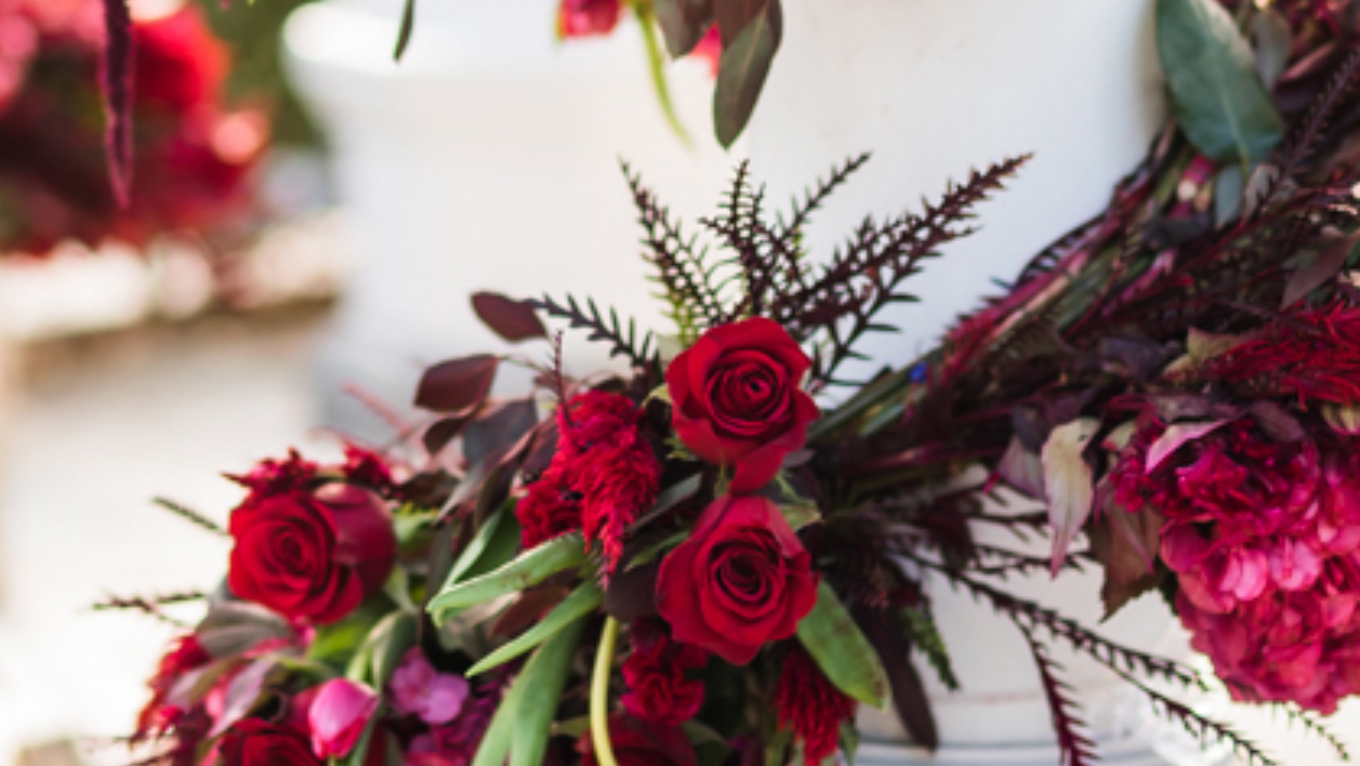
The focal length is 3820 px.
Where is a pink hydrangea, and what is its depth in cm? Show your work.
Location: (1322, 507)
Edges: (1293, 702), (1351, 300)
Apparent span = sqrt((1351 - 1293)^2 + (702 - 300)^2) = 406 px
True span ≈ 12.3 cm
Depth = focal length * true span / apparent span = 3820 * 12.3 / 406 = 115.7 cm
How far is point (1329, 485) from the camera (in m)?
1.146
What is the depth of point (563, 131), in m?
2.750
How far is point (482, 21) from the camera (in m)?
2.795
